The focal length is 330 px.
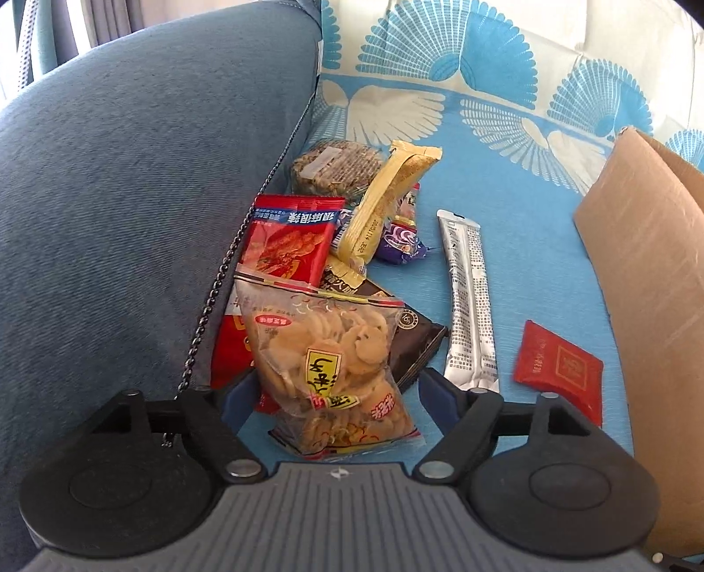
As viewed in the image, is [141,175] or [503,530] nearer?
[503,530]

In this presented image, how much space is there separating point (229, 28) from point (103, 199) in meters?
0.203

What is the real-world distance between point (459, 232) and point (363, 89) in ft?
0.940

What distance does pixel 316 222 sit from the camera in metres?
0.211

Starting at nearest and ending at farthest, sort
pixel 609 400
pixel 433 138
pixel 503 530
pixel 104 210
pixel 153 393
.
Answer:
pixel 503 530 < pixel 104 210 < pixel 153 393 < pixel 609 400 < pixel 433 138

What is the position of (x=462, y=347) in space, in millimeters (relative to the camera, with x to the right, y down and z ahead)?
(72, 32, 186)

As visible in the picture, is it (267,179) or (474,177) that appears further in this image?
(474,177)

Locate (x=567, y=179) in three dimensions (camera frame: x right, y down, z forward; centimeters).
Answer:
(29.8, -15.2, 33.8)

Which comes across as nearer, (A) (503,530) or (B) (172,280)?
(A) (503,530)

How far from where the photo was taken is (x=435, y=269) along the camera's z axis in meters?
0.236

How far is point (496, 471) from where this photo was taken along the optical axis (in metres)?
0.056

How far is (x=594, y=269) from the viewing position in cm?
25.0

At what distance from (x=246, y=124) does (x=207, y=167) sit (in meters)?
0.056

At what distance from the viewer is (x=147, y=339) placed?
4.31 inches

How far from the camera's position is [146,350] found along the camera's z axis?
0.109 meters

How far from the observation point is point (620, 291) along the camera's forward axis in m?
0.214

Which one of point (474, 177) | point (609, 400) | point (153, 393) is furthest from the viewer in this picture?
point (474, 177)

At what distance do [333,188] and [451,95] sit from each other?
280 mm

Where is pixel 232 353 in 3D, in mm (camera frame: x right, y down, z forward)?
(-65, 35, 185)

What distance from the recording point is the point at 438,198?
11.43 inches

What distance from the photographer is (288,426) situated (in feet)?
0.468

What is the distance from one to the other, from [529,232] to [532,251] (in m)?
0.027

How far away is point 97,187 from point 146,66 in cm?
8.9
